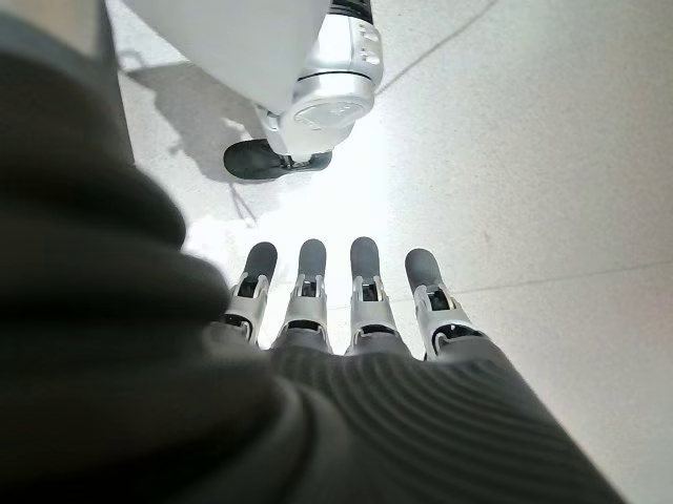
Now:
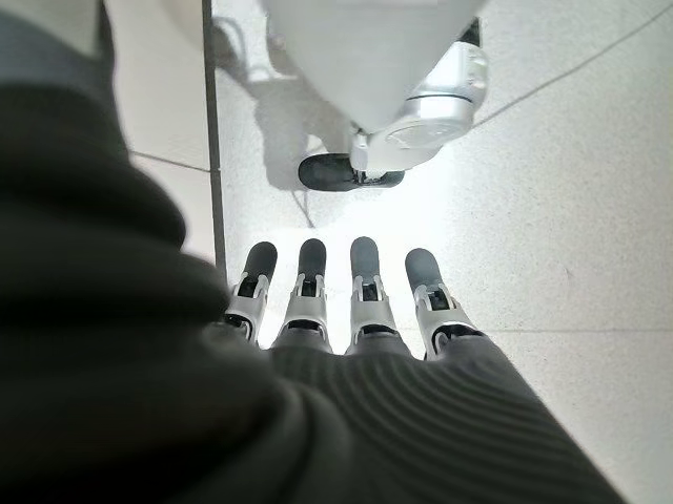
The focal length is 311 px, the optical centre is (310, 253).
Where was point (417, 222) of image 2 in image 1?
[349, 202]
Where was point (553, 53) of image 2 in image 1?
[456, 29]
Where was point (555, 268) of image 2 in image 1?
[475, 232]
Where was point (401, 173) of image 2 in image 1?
[328, 155]
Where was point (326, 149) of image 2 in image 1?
[250, 135]
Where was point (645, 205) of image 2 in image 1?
[545, 167]
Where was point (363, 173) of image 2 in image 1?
[289, 158]
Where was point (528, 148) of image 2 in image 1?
[441, 123]
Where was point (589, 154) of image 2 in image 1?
[494, 125]
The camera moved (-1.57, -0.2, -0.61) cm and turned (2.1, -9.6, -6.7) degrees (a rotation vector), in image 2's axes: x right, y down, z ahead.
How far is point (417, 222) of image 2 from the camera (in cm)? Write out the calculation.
In image 1: (349, 202)
Lens distortion: small
Without the rotation = (349, 202) rotated by (-2.1, 9.6, 6.7) degrees = (408, 220)
Disparity in x = 408 - 417 = -9 px, too small to triangulate
Depth ≈ 50.3 cm
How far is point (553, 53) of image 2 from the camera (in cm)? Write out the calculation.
In image 1: (456, 29)
Lens distortion: small
Without the rotation = (456, 29) rotated by (-2.1, 9.6, 6.7) degrees = (549, 46)
Disparity in y = 46 - 53 = -7 px, too small to triangulate
Depth ≈ 46.3 cm
